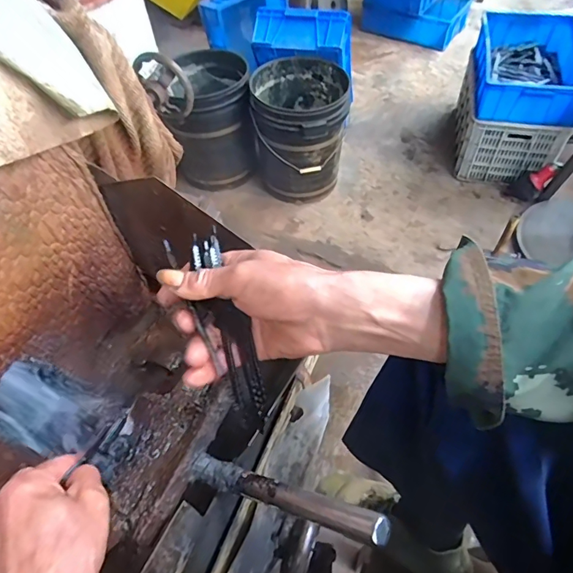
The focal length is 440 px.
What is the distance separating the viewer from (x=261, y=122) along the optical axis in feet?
5.222

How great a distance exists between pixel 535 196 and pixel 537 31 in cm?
70.9

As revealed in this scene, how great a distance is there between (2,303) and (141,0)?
1.758 metres

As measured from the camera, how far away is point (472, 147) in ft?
5.877

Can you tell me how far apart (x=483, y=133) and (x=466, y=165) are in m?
0.156

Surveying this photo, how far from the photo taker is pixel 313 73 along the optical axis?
5.821 feet

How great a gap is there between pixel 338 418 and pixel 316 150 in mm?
966

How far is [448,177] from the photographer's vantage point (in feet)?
6.320

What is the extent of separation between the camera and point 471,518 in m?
0.399

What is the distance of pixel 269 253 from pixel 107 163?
375 millimetres

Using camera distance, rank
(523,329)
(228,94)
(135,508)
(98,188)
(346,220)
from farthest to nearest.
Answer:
1. (346,220)
2. (228,94)
3. (98,188)
4. (135,508)
5. (523,329)

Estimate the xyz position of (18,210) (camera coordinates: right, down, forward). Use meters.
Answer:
(-0.260, -0.073, 0.429)

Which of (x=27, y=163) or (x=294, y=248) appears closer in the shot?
(x=27, y=163)

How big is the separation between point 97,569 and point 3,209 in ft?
1.062

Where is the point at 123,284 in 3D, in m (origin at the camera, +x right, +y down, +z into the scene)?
(-0.218, -0.003, 0.593)

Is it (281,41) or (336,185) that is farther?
(336,185)

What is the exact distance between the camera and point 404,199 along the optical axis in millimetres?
1851

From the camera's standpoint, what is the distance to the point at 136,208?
523 millimetres

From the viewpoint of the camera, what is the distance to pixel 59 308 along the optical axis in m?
0.515

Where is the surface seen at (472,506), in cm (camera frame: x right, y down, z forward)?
(16.6, 19.6, 39.0)

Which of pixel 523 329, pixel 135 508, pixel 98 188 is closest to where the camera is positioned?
pixel 523 329

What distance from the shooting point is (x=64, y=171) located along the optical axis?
471 millimetres

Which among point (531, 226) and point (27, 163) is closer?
point (27, 163)
